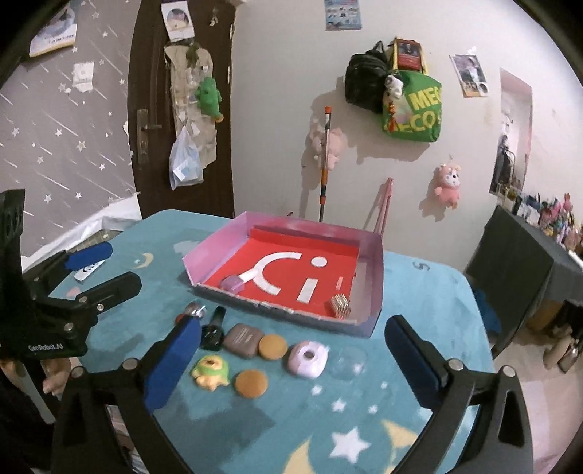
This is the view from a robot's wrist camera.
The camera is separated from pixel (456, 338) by 280 mm.
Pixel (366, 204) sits 1313 mm from the camera.
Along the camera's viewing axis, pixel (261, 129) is 1280 mm out.
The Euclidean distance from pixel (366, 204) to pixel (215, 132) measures 1030 mm.
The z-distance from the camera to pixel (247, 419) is 199 mm.
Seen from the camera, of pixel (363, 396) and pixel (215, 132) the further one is pixel (215, 132).
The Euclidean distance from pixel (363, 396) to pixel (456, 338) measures 198 mm.
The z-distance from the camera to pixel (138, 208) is 767 mm.
